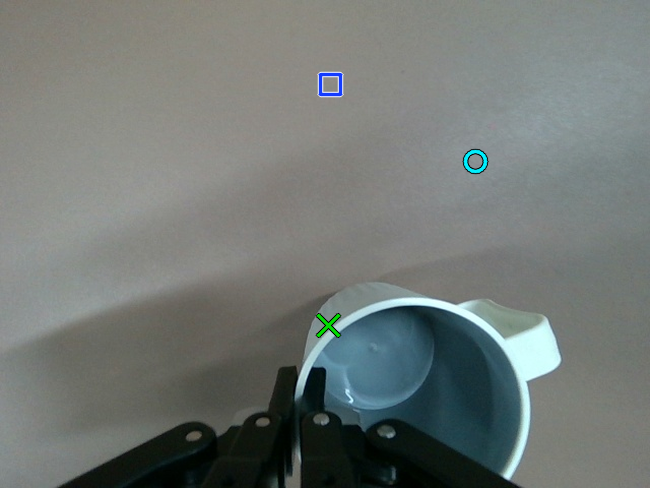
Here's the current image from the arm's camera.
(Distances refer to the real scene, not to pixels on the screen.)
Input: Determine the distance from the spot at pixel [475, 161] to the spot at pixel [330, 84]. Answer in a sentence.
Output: My estimate is 10.8 cm.
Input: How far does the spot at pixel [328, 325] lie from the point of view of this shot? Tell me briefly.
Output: Looks like 15.0 cm.
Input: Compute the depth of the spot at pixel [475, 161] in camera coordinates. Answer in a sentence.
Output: It's 25.4 cm away.
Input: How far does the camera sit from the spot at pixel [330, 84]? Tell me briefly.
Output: 26.3 cm from the camera.
